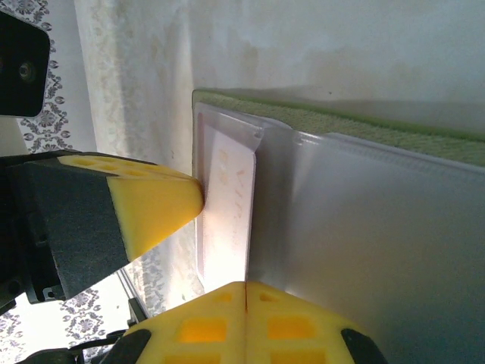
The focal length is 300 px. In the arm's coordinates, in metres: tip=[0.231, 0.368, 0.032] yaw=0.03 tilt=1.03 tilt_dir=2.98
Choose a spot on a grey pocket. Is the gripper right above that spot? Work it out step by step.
Grey pocket: pixel (380, 227)
Where the gripper would land: (288, 280)
Error right in the image ≈ 0.029 m
Error up in the image ≈ 0.030 m
Image right, in the arm's axes = (cos(yaw), sin(yaw)) = (cos(0.03), sin(0.03)) = (1.000, 0.030)
Image up, in the arm's axes = (-sin(yaw), cos(yaw)) = (-0.030, 1.000)
Move = error right × image right + error up × image up = 0.029 × (1.000, 0.030) + 0.030 × (-0.030, 1.000) = (0.028, 0.031) m
Goal = tip + move = (0.231, 0.368) + (0.028, 0.031) = (0.259, 0.399) m
Length of the move = √(0.028² + 0.031²) = 0.042 m
Lined up (within 0.02 m)? 0.042 ≥ 0.02, so no
